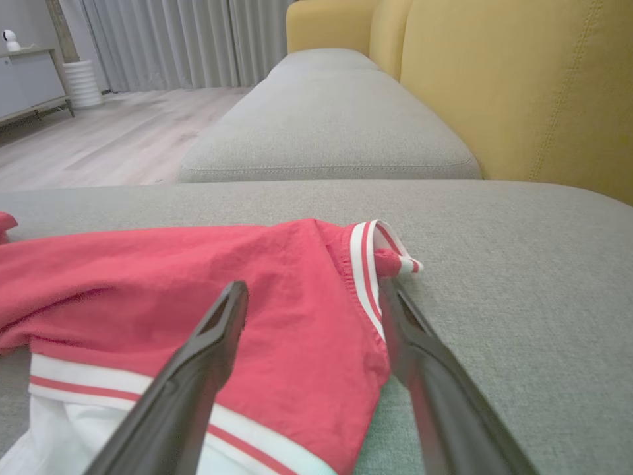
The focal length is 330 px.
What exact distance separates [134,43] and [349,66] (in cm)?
287.0

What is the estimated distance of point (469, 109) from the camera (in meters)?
0.691

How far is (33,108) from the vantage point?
2.162 meters

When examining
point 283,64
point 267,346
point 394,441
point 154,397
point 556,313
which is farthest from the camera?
point 283,64

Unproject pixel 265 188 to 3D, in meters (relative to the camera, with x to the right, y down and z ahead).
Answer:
(-0.058, -0.056, 0.376)

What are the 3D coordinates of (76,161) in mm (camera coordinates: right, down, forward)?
(-1232, -388, 1650)

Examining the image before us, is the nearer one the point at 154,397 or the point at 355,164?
the point at 154,397

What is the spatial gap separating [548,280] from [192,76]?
382.2cm

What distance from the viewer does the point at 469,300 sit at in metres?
0.213

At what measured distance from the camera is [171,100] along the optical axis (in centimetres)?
292.4

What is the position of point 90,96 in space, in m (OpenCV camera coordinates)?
(-1.920, -1.198, 2.770)

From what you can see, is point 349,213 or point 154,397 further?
point 349,213

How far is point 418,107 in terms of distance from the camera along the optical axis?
809 millimetres

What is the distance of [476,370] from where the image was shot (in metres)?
0.169

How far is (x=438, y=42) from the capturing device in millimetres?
924

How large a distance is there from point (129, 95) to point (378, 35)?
100.02 inches

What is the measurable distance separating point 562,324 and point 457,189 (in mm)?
210

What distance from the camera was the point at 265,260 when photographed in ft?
0.651

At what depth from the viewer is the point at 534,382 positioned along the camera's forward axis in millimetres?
165

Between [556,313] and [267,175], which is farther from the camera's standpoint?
[267,175]

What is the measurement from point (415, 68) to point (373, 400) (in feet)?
4.132

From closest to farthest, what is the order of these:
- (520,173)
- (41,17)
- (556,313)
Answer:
(556,313) → (520,173) → (41,17)

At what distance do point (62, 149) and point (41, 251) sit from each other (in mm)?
2154
